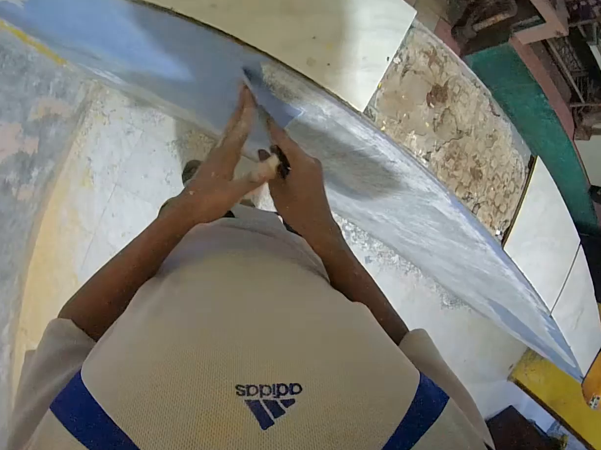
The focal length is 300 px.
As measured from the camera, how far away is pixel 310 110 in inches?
14.59

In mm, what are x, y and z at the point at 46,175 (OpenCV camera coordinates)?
(-1231, -282, 1093)

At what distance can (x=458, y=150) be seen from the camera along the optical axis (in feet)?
1.152

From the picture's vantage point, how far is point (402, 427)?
0.162 meters

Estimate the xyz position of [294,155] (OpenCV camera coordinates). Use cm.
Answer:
(-0.6, -8.5, 36.1)

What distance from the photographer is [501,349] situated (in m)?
2.063

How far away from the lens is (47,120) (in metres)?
0.886

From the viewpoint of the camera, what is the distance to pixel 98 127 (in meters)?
1.248

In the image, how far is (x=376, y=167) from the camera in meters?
0.466

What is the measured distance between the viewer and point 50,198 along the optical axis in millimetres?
1212

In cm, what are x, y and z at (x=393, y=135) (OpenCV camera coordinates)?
(10.8, -10.2, 32.4)

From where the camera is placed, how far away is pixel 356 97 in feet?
0.980

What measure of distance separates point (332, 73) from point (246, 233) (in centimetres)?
25.6
